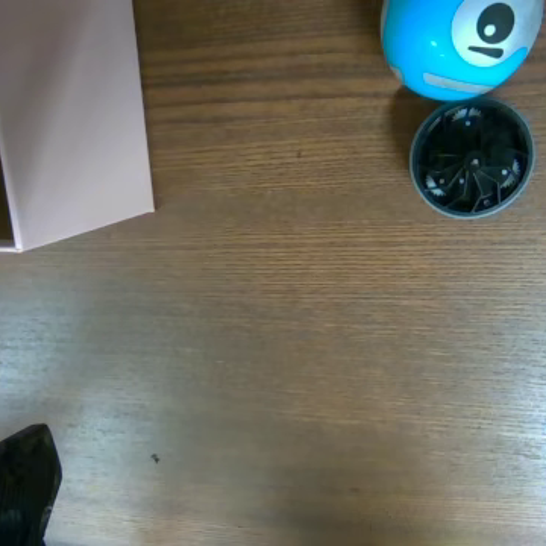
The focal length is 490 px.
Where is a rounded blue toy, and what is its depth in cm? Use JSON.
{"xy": [458, 43], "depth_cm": 17.4}
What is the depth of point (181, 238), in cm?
28.3
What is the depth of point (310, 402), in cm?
29.4
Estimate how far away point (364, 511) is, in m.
0.307
